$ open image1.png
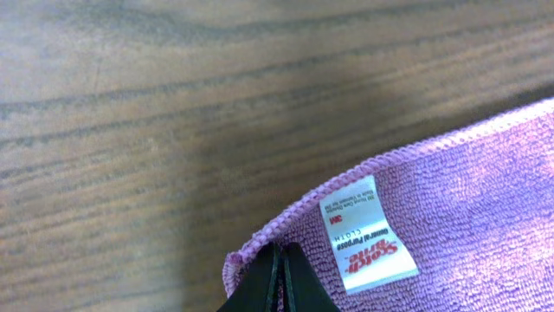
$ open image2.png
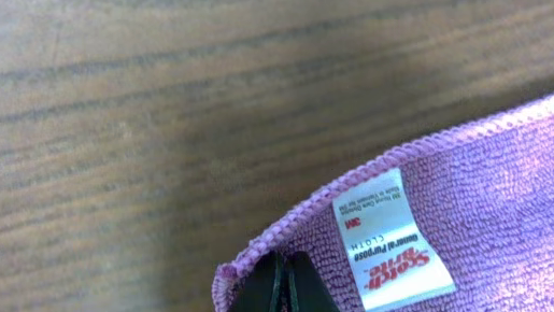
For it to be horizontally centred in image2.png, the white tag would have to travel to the left.
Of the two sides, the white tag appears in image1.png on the right.
